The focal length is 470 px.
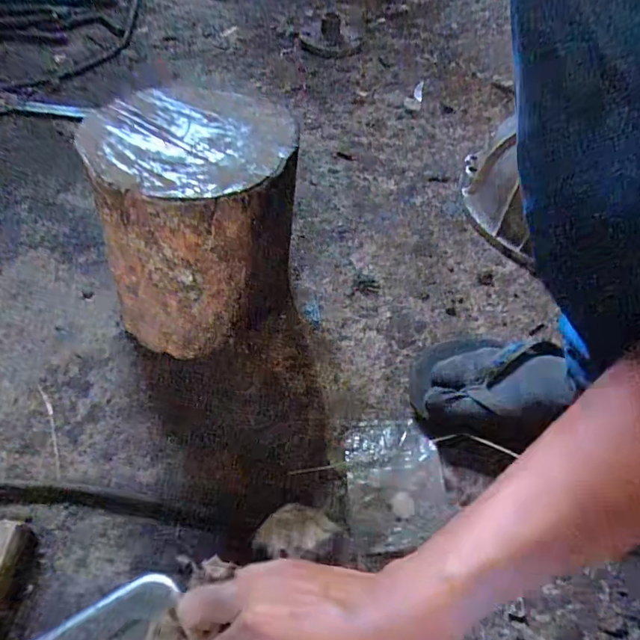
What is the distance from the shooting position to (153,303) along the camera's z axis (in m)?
0.453

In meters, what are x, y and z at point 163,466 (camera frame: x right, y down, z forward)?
(-0.144, 0.135, 0.430)

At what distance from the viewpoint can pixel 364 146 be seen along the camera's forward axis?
0.763 meters

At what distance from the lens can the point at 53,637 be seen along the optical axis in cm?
29.6

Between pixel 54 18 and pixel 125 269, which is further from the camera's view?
pixel 54 18

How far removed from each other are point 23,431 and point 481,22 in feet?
4.062

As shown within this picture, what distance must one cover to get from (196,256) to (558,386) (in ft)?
1.119

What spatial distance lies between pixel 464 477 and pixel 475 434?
40 mm

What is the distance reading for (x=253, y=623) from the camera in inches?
9.46

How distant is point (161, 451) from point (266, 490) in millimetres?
107

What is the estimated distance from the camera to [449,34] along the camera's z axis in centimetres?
106.8

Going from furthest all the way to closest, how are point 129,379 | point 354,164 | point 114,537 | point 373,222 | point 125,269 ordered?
point 354,164
point 373,222
point 129,379
point 125,269
point 114,537

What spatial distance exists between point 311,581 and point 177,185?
0.964ft

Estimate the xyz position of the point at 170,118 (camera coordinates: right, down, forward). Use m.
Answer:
(-0.138, -0.186, 0.432)

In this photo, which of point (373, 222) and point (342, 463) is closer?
point (342, 463)

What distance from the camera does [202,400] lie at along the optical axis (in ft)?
1.556

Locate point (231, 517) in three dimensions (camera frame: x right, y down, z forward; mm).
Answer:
(-76, 169, 401)

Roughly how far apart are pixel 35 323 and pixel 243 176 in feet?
1.045

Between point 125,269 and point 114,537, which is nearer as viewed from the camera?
point 114,537

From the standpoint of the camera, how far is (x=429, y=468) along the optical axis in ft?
1.420

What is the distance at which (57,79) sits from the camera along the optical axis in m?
0.909

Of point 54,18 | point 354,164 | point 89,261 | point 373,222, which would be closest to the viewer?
point 89,261

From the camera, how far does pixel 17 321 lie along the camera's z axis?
0.528m
